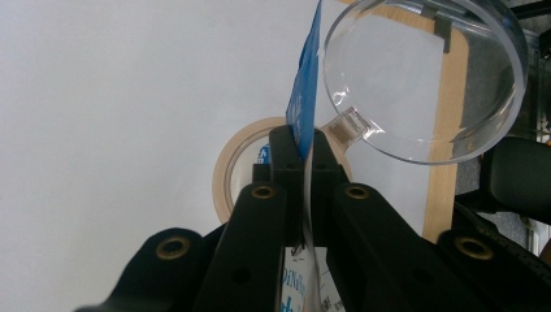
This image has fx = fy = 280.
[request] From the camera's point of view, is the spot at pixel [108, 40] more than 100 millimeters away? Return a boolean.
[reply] true
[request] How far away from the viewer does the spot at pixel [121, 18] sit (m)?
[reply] around 0.256 meters
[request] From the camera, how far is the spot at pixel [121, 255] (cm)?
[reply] around 22.0 centimeters
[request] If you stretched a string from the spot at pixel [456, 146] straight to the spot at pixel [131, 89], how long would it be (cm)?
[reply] around 24.5 centimeters
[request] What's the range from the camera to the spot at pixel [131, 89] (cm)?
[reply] around 24.6 centimeters
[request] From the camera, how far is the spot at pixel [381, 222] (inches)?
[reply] around 2.6 inches
